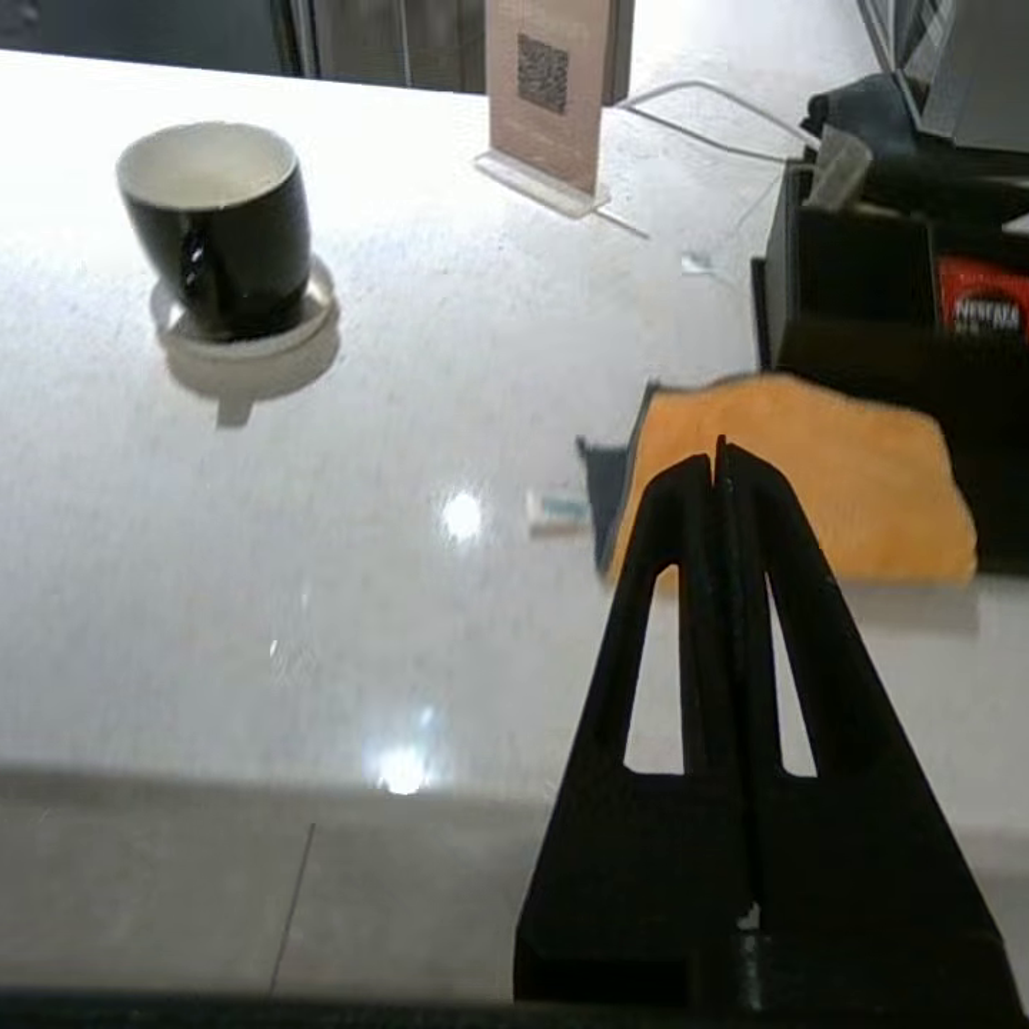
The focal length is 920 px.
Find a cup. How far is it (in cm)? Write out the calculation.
Position in the image: (207, 176)
Edges: (198, 123), (239, 338)
Size in the image = sqrt((239 - 198)^2 + (338 - 123)^2) = 219 px
True size ≈ 11.9 cm
Depth = focal length * true size / size in the image = 920 * 11.9 / 219 = 50.0 cm
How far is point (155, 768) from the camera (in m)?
0.36
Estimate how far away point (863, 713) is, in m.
0.09
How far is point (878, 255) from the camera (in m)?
0.52
